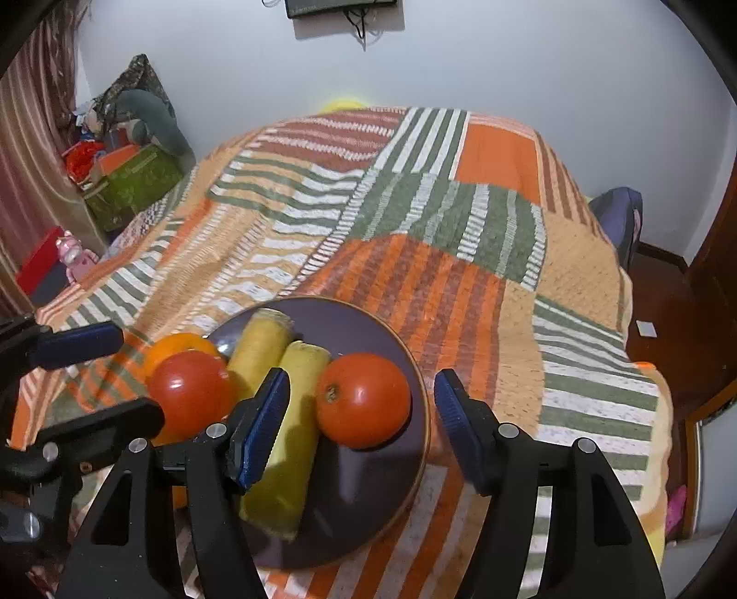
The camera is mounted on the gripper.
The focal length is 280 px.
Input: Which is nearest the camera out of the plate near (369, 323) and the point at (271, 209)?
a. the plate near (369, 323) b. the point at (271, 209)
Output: a
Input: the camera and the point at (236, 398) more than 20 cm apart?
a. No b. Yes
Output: a
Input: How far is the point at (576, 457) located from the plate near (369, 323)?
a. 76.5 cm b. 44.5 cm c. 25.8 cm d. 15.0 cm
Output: d
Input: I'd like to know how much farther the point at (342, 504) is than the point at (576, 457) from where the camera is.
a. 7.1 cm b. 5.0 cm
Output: a
